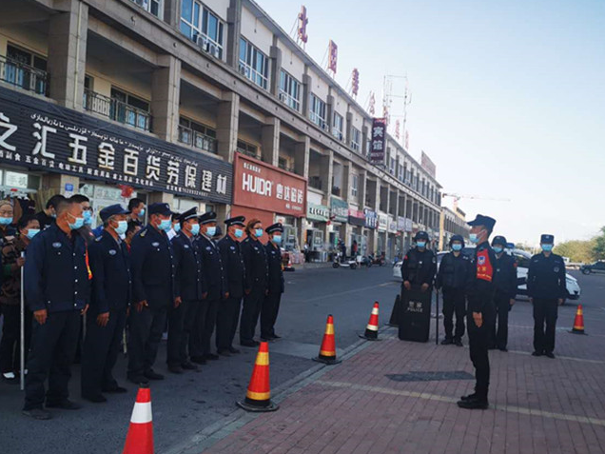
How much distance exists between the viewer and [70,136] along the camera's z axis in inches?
689

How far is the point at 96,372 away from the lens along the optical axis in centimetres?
562

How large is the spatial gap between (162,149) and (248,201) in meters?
8.17

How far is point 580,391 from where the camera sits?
7.11 metres

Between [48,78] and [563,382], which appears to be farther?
[48,78]

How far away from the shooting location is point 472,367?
828 centimetres

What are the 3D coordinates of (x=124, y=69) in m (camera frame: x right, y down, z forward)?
(-7.32, -6.48, 22.29)

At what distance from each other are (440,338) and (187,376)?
6.08 meters

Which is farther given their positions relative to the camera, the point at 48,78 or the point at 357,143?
the point at 357,143

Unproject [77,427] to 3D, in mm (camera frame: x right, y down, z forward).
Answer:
(-2010, 1794, 4802)

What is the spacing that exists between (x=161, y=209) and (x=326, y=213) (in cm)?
3535

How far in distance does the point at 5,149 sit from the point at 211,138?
13123 mm

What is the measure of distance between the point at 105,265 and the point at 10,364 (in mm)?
1782

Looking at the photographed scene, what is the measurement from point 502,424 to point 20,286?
18.4 feet

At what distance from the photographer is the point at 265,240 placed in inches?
1112

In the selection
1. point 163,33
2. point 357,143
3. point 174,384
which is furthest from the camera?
point 357,143

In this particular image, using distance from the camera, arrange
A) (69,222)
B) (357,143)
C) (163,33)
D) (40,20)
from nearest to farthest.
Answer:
(69,222)
(40,20)
(163,33)
(357,143)

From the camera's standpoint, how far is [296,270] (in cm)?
3148

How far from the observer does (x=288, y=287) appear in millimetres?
20019

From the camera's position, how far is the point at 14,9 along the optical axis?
16912mm

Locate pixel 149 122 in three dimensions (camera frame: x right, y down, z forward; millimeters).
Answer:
(-6804, -4661, 24145)

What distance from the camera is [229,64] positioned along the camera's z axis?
27.3 meters

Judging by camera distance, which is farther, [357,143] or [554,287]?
[357,143]
